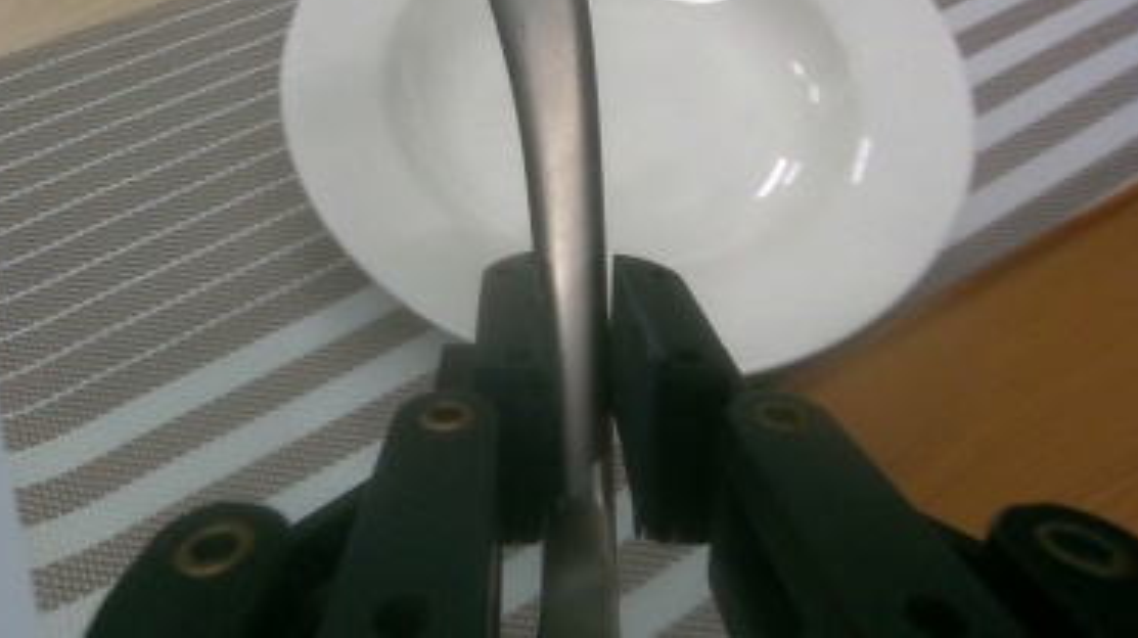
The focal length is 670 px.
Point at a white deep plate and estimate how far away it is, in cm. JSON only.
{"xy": [786, 108], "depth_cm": 22.6}
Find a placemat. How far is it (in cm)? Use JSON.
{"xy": [207, 360], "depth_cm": 19.7}
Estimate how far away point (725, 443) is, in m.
0.072
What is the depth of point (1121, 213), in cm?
21.6
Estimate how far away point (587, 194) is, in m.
0.098
